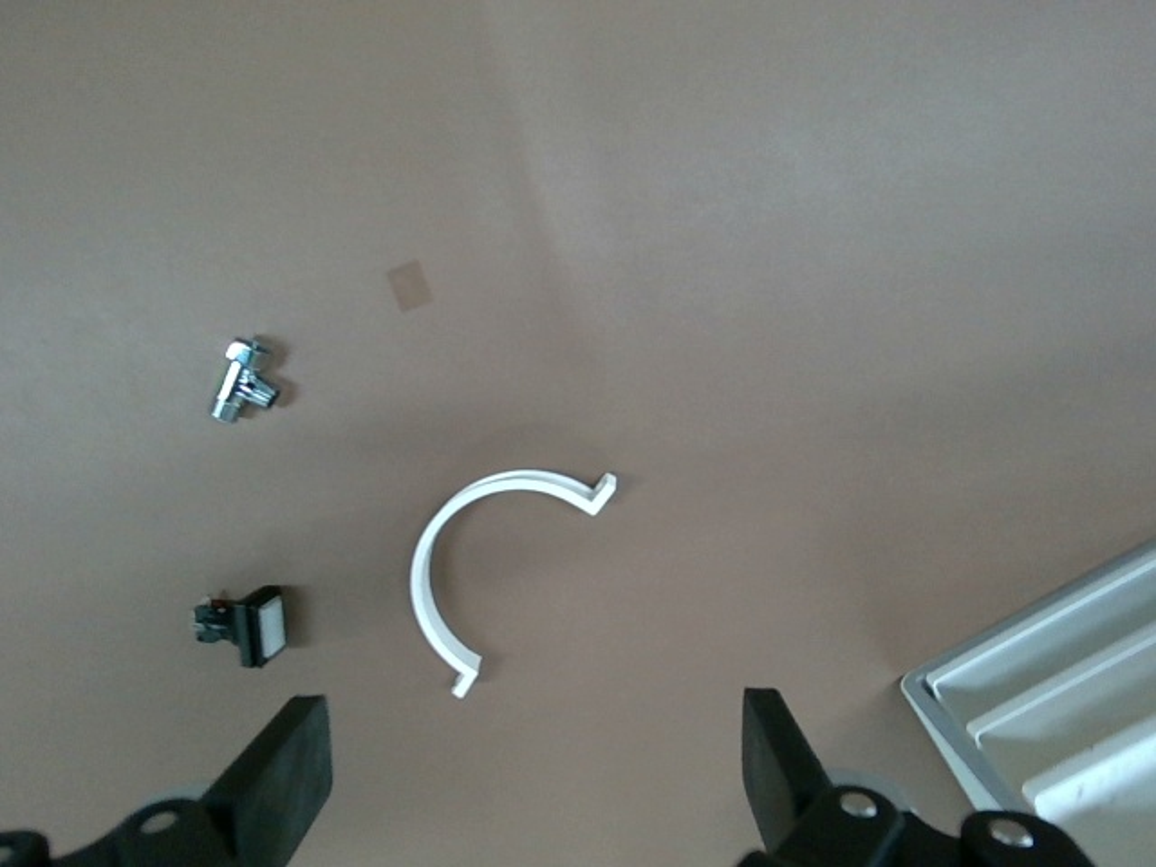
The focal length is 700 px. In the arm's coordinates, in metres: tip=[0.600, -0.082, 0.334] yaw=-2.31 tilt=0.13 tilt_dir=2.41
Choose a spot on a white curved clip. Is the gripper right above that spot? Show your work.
White curved clip: pixel (423, 562)
Spot straight below the gripper: (568, 427)
Gap right in the image ≈ -0.104 m
Gap up in the image ≈ -0.089 m
Image right, in the arm's axes = (cos(yaw), sin(yaw)) = (cos(-2.31), sin(-2.31)) = (-0.674, -0.739)
Image up, in the arm's axes = (-sin(yaw), cos(yaw)) = (0.739, -0.674)
Move = gap right × image right + gap up × image up = -0.104 × (-0.674, -0.739) + (-0.089) × (0.739, -0.674) = (0.004, 0.137) m
Goal = tip + move = (0.600, -0.082) + (0.004, 0.137) = (0.604, 0.055) m
Length of the move = √(0.004² + 0.137²) = 0.137 m
Lined up (within 0.02 m)? 0.137 ≥ 0.02, so no
